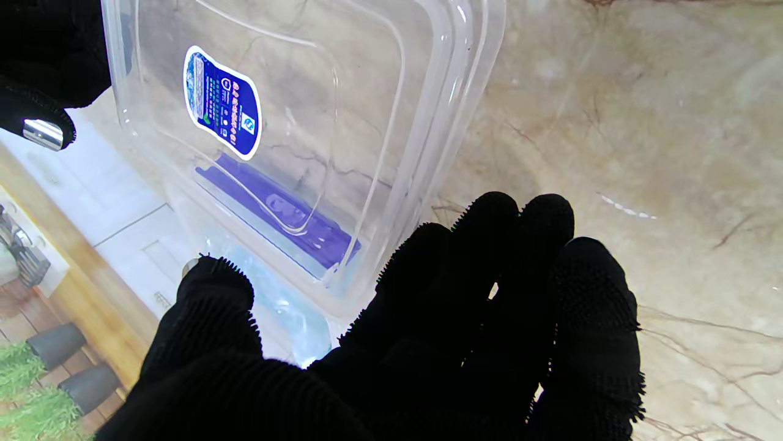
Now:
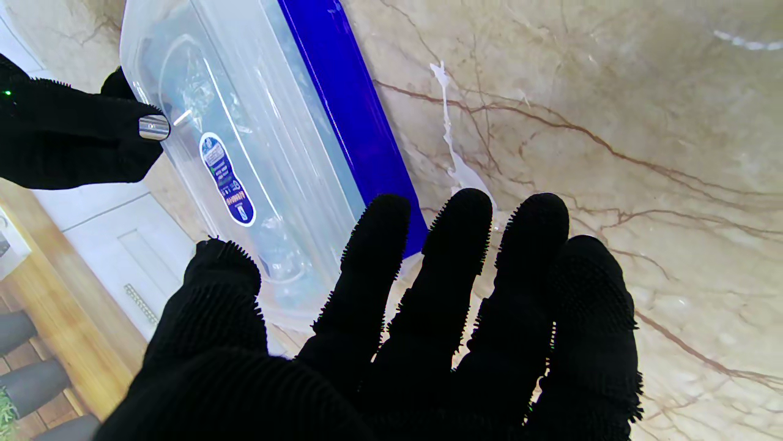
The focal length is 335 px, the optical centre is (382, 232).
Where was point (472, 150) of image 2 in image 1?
hidden
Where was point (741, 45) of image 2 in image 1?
[622, 210]
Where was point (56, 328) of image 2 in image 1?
[102, 336]
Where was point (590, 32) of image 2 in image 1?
[517, 176]
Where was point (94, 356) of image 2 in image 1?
[137, 358]
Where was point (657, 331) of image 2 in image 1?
hidden
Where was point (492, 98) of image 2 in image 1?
[450, 202]
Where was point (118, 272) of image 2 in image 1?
[148, 282]
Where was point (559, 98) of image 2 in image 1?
hidden
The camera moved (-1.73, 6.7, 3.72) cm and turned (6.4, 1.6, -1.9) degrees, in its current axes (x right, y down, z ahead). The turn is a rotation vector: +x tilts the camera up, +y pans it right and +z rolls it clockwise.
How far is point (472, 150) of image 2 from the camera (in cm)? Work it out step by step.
Same point in image 1: hidden, so can't triangulate
Depth by eye ~ 17.0 cm
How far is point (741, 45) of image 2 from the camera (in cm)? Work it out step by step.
Same point in image 1: (622, 210)
Lens distortion: too large to triangulate
Depth by eye ~ 10.0 cm
